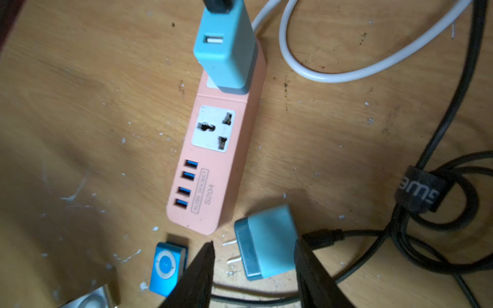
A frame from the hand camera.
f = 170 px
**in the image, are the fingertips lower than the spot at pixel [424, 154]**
Yes.

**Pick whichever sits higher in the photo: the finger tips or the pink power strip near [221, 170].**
The pink power strip near [221, 170].

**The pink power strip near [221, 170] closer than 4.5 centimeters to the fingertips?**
No.

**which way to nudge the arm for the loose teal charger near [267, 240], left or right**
right

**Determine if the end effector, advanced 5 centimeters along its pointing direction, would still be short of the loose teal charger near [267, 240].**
No.

